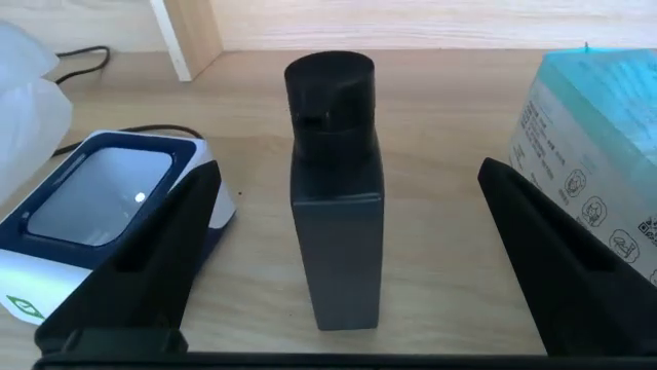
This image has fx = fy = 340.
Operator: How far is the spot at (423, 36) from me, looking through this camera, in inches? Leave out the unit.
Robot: 15.2
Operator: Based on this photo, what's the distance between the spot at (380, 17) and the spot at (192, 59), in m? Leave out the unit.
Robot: 0.224
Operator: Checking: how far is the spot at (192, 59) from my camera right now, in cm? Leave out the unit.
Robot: 39.7
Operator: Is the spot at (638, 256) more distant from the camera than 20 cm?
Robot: nope
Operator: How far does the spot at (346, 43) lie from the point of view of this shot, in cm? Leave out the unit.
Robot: 41.1
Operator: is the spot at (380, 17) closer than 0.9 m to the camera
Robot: yep
